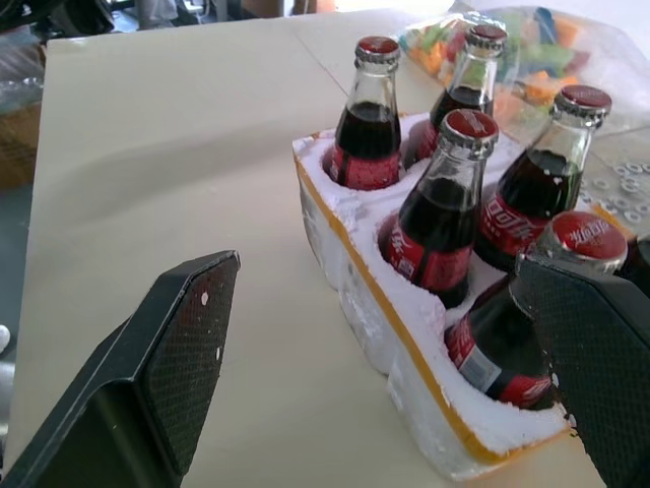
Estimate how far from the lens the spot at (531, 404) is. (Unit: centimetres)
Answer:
19.3cm from the camera.
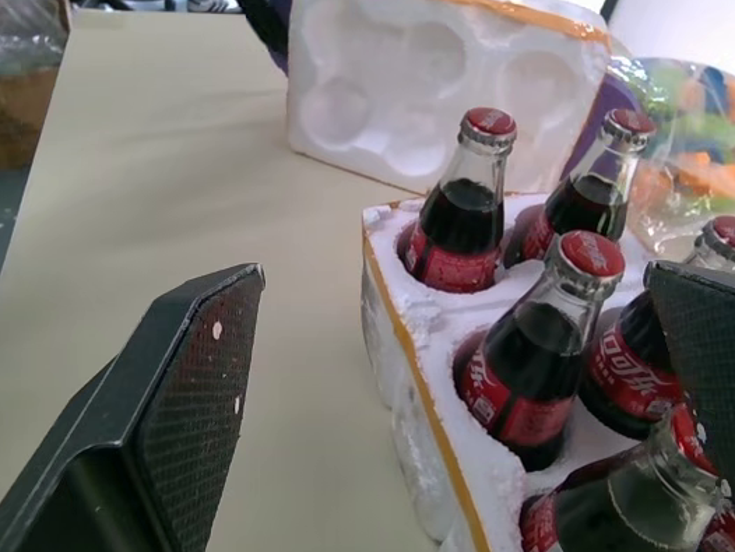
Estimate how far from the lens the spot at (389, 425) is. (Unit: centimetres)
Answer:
35.9cm from the camera.
